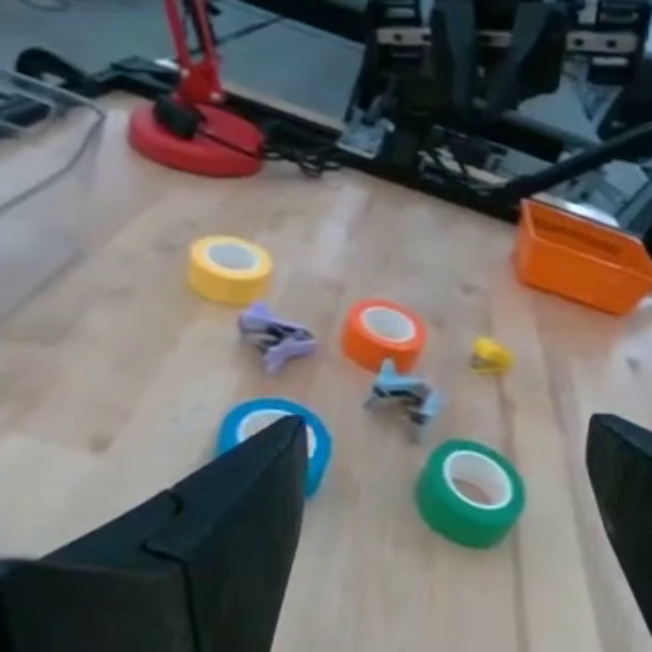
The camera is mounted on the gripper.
Which way would you flick the blue tape roll @ (247, 413), right or left from the camera's view, to shrink its gap to the green tape roll @ (471, 495)?
right
If the arm swaps the places of the green tape roll @ (471, 495) and the blue tape roll @ (247, 413), which way does the green tape roll @ (471, 495) travel in the image, right or left?
left
